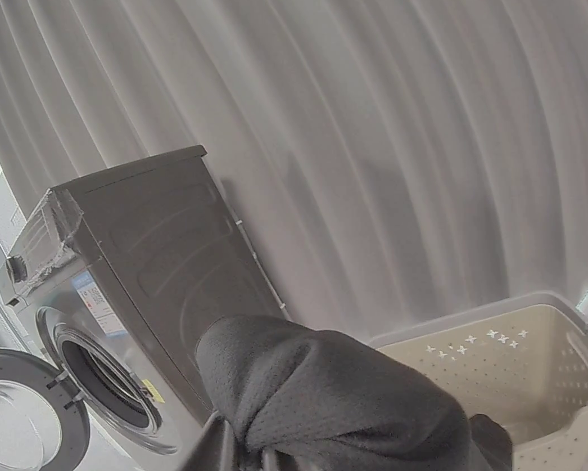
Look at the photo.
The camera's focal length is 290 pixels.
Depth reading at the surface at column 402, row 111?

About 25.5 inches.

From where the camera is, is the surface at column 154, row 237 the more distant one compared to the surface at column 254, row 230? Reply YES or NO.

NO.

Looking at this photo, is the surface at column 149, row 346 farther from the camera than the surface at column 345, row 193? Reply YES or NO.

NO.

What distance is there between the surface at column 254, row 230 and the surface at column 428, row 260?

About 19.2 inches.

How far off is the surface at column 154, row 237 from the surface at column 149, row 346?

About 7.2 inches.

In this picture, how far from the camera is the surface at column 167, row 39?

About 27.8 inches.

Looking at this photo, what's the depth of the surface at column 428, row 260?

About 29.6 inches.

